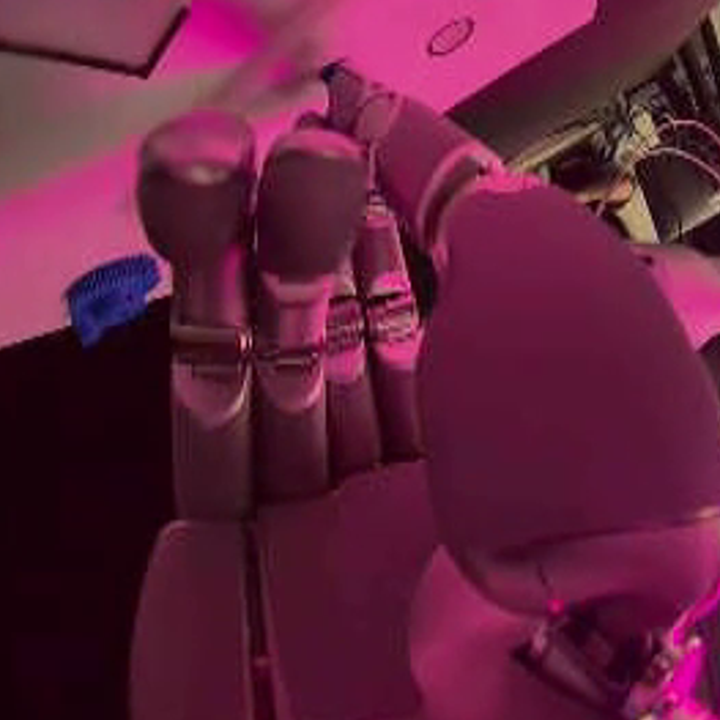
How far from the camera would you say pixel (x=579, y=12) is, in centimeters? About 14.8 cm
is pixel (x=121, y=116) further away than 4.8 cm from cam Yes
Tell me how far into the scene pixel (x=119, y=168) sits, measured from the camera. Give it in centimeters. About 11.9 cm
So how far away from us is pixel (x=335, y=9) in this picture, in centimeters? About 9.1 cm
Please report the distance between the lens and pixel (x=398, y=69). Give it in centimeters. About 13.9 cm
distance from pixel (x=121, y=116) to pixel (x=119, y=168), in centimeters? About 2.9 cm
